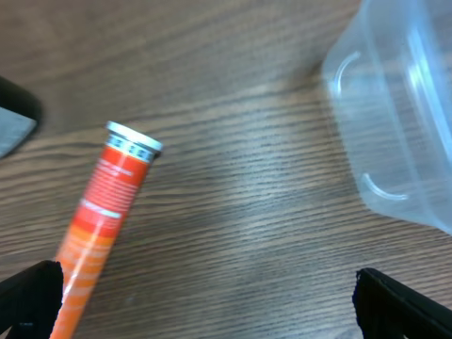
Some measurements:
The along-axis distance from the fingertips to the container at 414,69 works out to 3.9 cm.
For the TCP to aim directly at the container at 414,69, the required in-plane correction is 7.2 cm to the right and 5.8 cm up.
